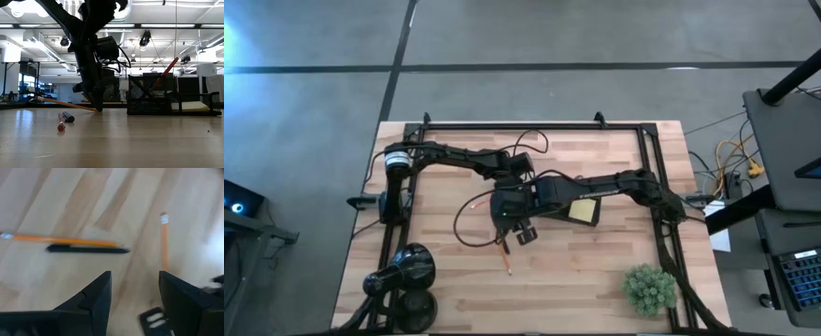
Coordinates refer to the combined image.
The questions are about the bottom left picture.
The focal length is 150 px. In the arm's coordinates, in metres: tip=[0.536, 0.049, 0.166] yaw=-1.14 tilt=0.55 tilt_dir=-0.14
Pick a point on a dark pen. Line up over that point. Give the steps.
Dark pen: pixel (87, 250)
Spot straight below the gripper: (99, 270)
Error right in the picture ≈ -0.022 m
Error up in the picture ≈ 0.036 m
Picture right, in the arm's axes = (cos(yaw), sin(yaw)) = (cos(-1.14), sin(-1.14)) = (0.418, -0.909)
Picture up, in the arm's axes = (-sin(yaw), cos(yaw)) = (0.909, 0.418)
Move = error right · picture right + error up · picture up = -0.022 · (0.418, -0.909) + 0.036 · (0.909, 0.418) = (0.024, 0.035) m
Goal = tip + move = (0.536, 0.049) + (0.024, 0.035) = (0.560, 0.084) m
Distance to move = √(0.024² + 0.035²) = 0.042 m
Lined up to begin with (within 0.02 m)? 0.042 ≥ 0.02, so no
